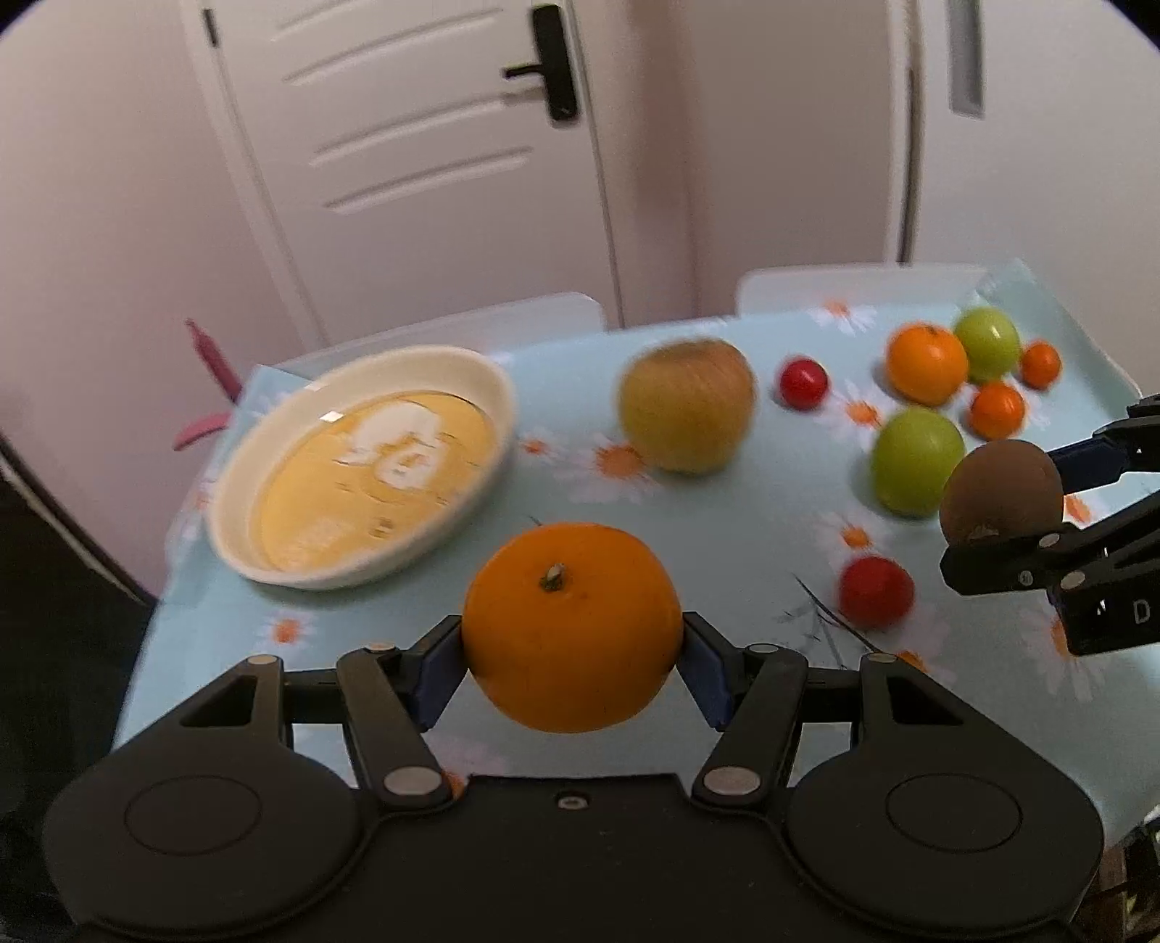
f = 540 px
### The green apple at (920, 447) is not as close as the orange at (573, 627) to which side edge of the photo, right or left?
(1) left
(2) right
1

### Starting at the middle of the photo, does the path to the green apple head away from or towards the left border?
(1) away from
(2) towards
1

